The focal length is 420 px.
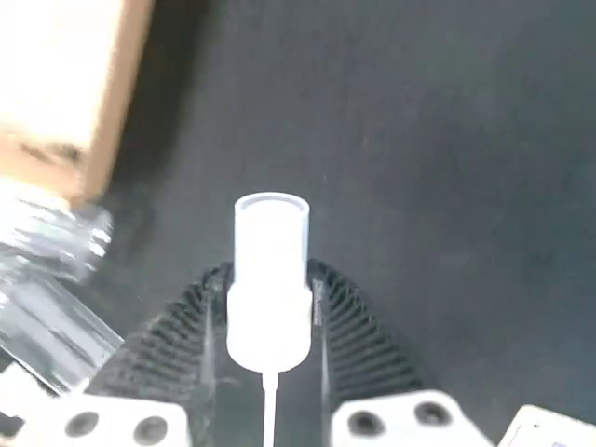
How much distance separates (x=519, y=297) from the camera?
11.36 inches

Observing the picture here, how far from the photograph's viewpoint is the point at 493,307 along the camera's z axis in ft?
0.946

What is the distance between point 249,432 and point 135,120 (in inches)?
8.47

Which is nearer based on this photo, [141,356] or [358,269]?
[141,356]

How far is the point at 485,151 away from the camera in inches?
10.28

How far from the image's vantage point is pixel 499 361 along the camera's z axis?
0.298m

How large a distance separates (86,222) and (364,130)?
0.532ft

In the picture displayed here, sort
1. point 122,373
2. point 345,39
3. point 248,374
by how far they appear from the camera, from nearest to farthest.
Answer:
point 122,373 < point 345,39 < point 248,374

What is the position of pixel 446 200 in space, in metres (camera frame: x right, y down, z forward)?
(0.097, -0.012, 0.266)

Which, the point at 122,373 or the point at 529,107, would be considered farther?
the point at 529,107

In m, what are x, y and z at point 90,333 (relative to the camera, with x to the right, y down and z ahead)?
(-0.122, 0.069, 0.256)

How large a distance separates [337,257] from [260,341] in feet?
0.507

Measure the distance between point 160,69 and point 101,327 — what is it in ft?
0.519

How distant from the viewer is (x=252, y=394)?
0.283 meters

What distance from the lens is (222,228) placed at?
25.7 centimetres

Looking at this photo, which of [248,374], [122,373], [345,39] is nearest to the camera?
[122,373]

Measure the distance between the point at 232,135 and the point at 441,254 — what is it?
153mm

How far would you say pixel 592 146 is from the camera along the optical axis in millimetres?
265

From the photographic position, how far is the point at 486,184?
266 mm

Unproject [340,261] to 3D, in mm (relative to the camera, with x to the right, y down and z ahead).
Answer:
(31, 27, 269)

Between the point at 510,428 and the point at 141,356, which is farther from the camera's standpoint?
the point at 510,428

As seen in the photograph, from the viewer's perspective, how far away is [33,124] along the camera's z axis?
0.753 feet
